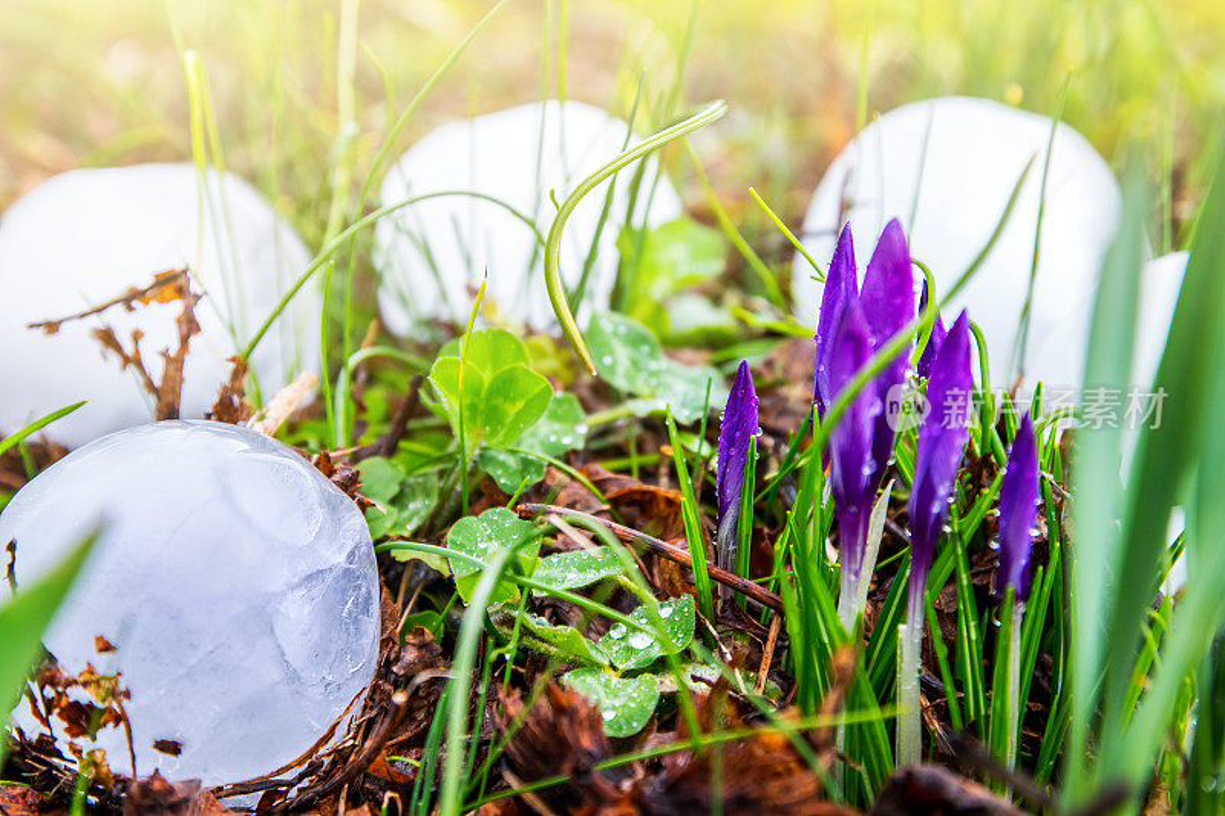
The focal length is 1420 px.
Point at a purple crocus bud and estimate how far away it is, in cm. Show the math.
Location: (937, 455)
Edges: (910, 617), (962, 314)
Span in pixels = √((962 − 910)² + (617 − 314)²) = 307 px
Physical span ≈ 3.8 cm
Distance = focal length × physical span ÷ span in pixels = 1420 × 3.8 ÷ 307 = 17.6 cm
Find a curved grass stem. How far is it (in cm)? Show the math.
Location: (587, 189)
Edges: (553, 311), (718, 100)
Span in pixels = √((718 − 553)² + (311 − 100)²) = 268 px
Physical span ≈ 3.7 cm
Distance = focal length × physical span ÷ span in pixels = 1420 × 3.7 ÷ 268 = 19.6 cm
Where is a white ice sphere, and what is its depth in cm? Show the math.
Location: (968, 219)
Edges: (846, 149), (1094, 283)
Span in pixels = √((1094 − 846)² + (283 − 149)²) = 282 px
Physical span ≈ 5.6 cm
Distance = focal length × physical span ÷ span in pixels = 1420 × 5.6 ÷ 282 = 28.2 cm
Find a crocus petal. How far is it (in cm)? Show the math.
Location: (853, 438)
Edges: (853, 300), (856, 579)
Span in pixels = √((856 − 853)² + (579 − 300)²) = 279 px
Physical span ≈ 3.5 cm
Distance = focal length × physical span ÷ span in pixels = 1420 × 3.5 ÷ 279 = 17.8 cm
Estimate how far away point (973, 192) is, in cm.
28.3
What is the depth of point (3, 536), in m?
0.19
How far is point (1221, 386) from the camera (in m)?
0.16
